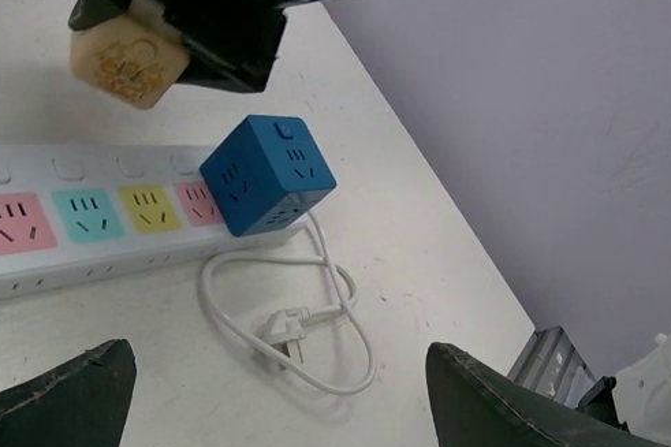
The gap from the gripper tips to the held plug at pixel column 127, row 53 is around 246 millimeters.
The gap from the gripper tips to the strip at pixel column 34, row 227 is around 193 millimeters.
